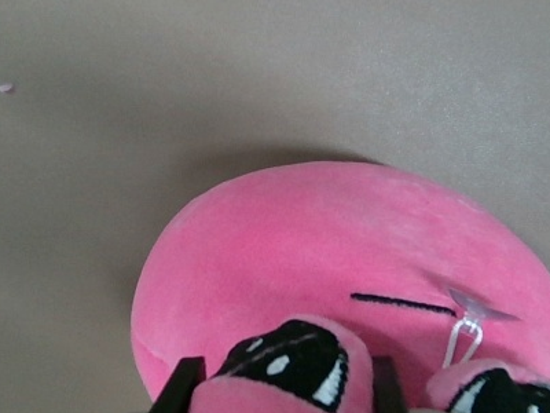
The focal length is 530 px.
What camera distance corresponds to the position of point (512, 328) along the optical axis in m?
0.161

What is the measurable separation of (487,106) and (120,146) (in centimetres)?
19.1

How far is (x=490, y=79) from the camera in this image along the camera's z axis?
0.260m

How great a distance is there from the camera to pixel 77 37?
0.895 ft

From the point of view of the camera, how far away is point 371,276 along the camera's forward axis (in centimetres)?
16.7

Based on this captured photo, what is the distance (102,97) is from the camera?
0.278m

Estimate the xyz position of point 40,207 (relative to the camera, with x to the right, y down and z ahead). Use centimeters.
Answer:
(-12.4, 0.0, 29.3)

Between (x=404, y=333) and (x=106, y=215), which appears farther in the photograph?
(x=106, y=215)

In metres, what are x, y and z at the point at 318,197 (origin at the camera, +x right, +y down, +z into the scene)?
(0.016, -0.003, 0.193)

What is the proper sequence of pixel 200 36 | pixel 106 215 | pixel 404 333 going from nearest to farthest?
pixel 404 333 < pixel 200 36 < pixel 106 215

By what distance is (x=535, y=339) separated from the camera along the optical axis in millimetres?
168

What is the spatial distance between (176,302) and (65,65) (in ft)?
0.512

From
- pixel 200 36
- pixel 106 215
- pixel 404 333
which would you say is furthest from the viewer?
pixel 106 215

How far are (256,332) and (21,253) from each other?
0.619 feet

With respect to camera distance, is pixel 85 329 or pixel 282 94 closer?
pixel 282 94

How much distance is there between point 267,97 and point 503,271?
14.5cm

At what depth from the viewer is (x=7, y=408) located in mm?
320

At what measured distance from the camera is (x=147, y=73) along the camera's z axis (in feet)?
0.899

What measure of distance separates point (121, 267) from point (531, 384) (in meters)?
0.221

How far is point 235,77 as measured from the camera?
0.888ft

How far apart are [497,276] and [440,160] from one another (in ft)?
0.341

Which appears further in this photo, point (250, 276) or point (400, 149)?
point (400, 149)

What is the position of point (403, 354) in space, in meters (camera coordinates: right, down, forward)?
(0.038, 0.044, 0.156)
